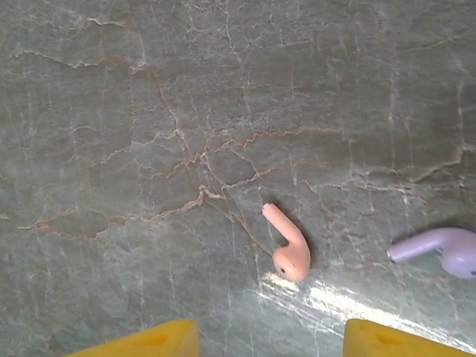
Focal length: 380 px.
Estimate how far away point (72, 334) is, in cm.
23.9
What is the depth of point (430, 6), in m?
0.122
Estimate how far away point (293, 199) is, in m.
0.155
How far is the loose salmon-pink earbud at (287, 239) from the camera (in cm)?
15.1
